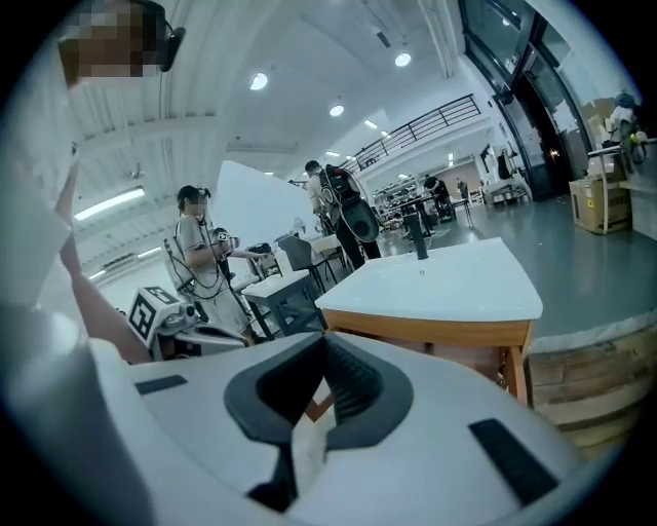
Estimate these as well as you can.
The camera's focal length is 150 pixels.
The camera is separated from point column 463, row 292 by 27.9 cm.
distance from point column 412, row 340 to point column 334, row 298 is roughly 28.7 cm
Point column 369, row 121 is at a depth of 420.5 cm.
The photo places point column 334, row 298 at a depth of 54.4 cm.
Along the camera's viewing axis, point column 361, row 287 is 55.3 cm out.
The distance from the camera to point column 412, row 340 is 33.7 cm.
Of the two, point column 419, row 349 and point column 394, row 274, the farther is point column 394, row 274.
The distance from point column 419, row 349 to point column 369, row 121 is 647.6 cm.
